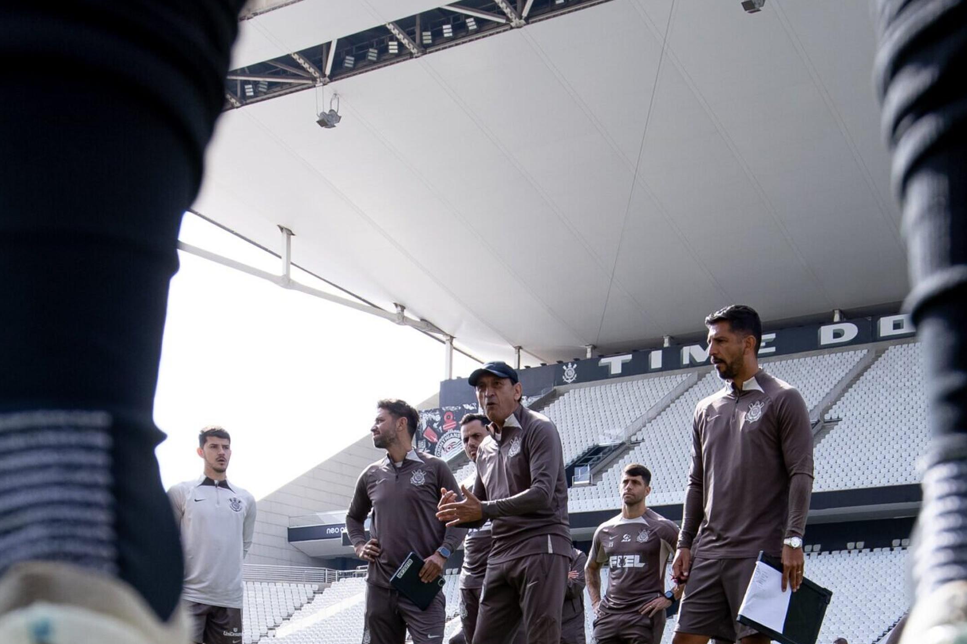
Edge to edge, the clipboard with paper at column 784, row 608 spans 21 centimeters.
